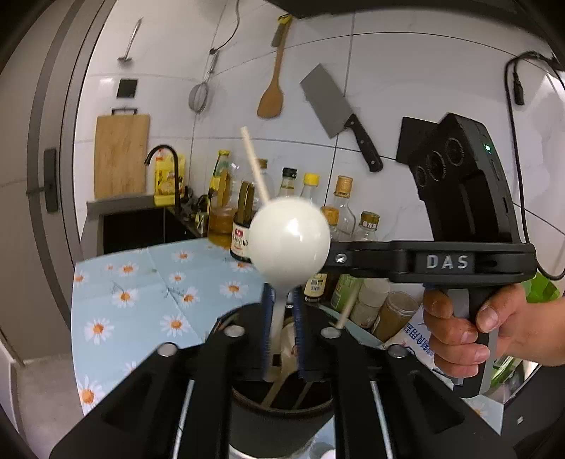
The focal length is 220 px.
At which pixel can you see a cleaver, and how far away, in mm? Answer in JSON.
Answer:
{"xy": [335, 113], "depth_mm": 401}

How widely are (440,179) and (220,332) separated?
0.17 meters

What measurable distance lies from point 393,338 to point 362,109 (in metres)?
0.43

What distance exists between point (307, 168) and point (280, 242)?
0.44 m

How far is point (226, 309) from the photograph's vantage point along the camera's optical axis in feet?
1.25

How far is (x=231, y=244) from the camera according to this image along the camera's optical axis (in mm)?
571

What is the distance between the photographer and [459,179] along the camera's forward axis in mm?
103

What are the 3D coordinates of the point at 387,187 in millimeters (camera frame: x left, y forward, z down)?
(-194, 370, -91)

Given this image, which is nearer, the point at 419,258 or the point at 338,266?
the point at 419,258

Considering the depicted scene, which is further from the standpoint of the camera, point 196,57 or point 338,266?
point 196,57

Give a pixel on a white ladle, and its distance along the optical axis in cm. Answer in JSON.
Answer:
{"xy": [290, 247], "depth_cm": 9.1}

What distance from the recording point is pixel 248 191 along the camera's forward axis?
50.6cm

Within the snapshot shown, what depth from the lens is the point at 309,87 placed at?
430 mm

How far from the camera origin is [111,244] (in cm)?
71.9

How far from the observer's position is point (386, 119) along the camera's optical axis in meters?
0.34

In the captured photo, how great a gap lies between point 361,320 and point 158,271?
446 mm

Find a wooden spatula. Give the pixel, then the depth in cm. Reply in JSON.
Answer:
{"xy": [274, 95], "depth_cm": 51.4}

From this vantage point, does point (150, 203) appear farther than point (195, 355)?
Yes

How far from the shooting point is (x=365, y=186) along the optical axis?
402 millimetres

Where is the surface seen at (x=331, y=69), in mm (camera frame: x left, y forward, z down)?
(-111, 388, -388)

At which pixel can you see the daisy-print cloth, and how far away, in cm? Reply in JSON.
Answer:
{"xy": [148, 282], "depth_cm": 39.4}
